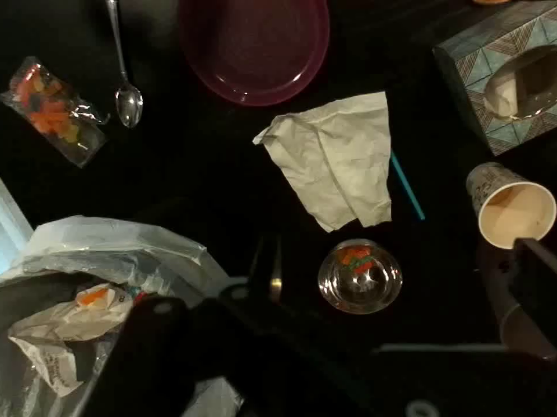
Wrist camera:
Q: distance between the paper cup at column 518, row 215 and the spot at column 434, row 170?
About 125 mm
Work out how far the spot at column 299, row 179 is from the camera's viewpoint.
About 624 mm
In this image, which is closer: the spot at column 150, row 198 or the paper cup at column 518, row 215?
The paper cup at column 518, row 215
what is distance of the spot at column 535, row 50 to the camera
About 410 mm
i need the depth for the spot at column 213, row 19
About 549 mm
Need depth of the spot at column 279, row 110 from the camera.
About 589 mm
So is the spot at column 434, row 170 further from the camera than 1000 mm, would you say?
Nope
